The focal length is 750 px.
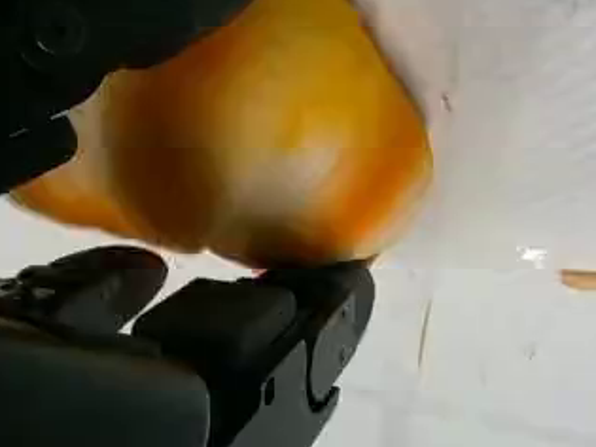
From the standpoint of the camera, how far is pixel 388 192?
0.154 metres

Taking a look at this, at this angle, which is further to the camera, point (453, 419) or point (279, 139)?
point (453, 419)

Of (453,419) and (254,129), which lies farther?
(453,419)

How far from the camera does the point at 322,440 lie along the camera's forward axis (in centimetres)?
31.4

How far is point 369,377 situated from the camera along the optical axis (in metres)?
0.266

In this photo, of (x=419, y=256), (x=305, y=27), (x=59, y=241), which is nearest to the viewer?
(x=305, y=27)

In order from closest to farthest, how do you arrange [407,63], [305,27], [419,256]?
1. [305,27]
2. [407,63]
3. [419,256]

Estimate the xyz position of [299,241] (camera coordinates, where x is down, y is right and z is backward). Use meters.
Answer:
(0.004, 0.000, -0.151)

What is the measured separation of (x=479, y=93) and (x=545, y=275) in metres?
0.063

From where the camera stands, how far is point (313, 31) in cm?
13.5

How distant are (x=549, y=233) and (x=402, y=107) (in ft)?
0.193

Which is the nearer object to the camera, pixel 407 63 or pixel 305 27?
pixel 305 27

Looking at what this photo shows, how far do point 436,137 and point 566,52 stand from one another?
0.113 ft

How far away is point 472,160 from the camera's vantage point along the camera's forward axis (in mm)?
178

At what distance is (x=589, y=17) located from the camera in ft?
0.477

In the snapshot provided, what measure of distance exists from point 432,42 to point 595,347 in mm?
112

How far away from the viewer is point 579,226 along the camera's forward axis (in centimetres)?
18.6

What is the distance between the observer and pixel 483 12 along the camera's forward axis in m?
0.150

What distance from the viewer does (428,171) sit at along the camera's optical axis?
0.553 feet

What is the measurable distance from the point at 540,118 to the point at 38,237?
171 mm

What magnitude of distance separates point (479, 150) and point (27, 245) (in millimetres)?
165

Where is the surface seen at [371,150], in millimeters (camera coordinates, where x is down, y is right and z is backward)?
(-14, 14, -148)

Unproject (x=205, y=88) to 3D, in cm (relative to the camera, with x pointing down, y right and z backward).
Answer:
(-2.5, -1.7, -13.5)
